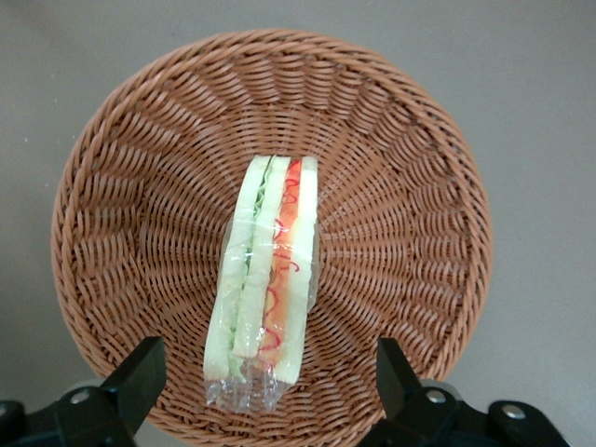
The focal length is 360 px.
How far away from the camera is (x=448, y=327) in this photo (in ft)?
0.832

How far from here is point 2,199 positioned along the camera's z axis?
0.929ft

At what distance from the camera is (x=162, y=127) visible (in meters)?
0.253

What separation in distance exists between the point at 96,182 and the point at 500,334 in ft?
1.126

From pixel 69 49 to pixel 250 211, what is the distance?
0.196 meters

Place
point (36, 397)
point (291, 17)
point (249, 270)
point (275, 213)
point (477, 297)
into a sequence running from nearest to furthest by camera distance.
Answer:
point (249, 270)
point (275, 213)
point (477, 297)
point (291, 17)
point (36, 397)

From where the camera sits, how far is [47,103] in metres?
0.275

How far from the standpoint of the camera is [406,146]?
0.256m

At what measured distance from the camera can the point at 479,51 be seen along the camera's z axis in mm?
282

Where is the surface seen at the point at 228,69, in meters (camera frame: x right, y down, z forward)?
(-0.047, -0.103, 0.233)

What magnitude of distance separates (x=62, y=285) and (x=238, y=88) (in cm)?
17.9

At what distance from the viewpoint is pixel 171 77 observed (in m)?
0.226

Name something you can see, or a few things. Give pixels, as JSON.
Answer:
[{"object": "clear-wrapped sandwich", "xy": [265, 279]}]

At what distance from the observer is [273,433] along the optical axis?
0.871 ft

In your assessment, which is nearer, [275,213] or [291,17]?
[275,213]

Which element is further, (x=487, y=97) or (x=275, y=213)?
(x=487, y=97)

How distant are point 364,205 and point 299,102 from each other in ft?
0.298

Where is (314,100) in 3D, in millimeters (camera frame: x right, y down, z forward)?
(10, -93, 262)
